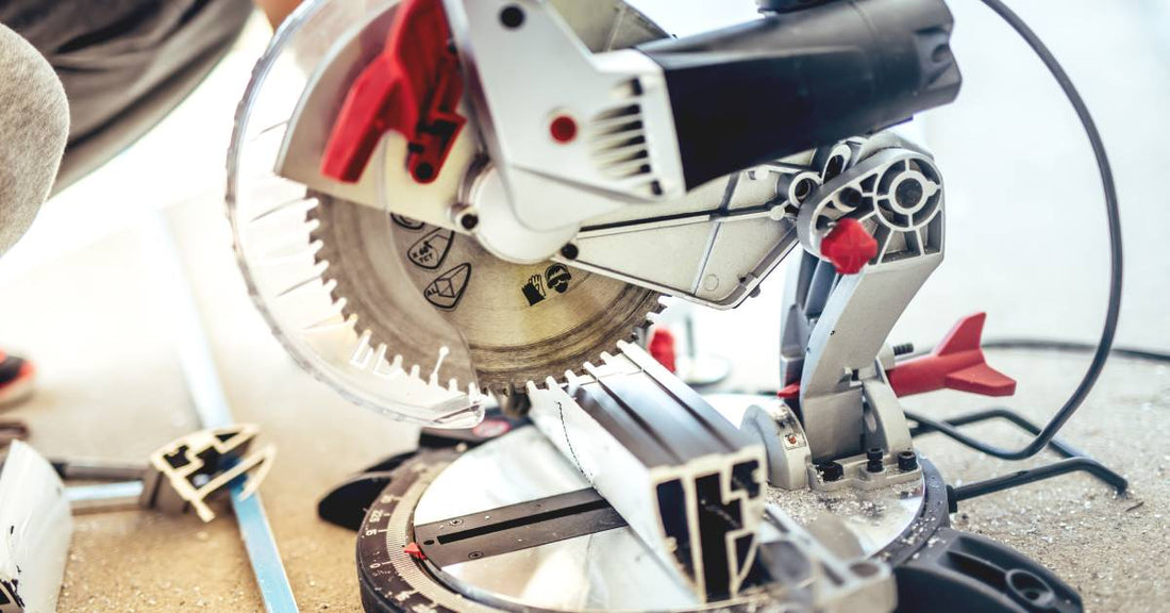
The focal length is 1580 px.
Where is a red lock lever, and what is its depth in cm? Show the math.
Location: (945, 366)
Opposite edges: (775, 394), (1015, 380)
Size in the image = √((1015 − 775)² + (394 − 380)²) = 240 px
True size ≈ 16.5 cm
Distance from the camera = focal length × true size / size in the image = 1580 × 16.5 / 240 = 108.6 cm
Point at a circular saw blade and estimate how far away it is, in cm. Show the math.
Location: (472, 297)
Opposite edges: (318, 251), (631, 336)
Size in the image = √((631 − 318)² + (336 − 251)²) = 324 px
True size ≈ 19.6 cm
Distance from the camera = focal length × true size / size in the image = 1580 × 19.6 / 324 = 95.6 cm
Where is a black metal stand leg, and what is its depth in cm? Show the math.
Location: (1020, 475)
Opposite edges: (911, 431), (1127, 482)
Size in the image = √((1127 − 911)² + (482 − 431)²) = 222 px
True size ≈ 15.4 cm
Distance from the camera = focal length × true size / size in the image = 1580 × 15.4 / 222 = 109.6 cm
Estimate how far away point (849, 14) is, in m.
0.911
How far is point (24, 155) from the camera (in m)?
1.012
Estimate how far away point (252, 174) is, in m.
0.899
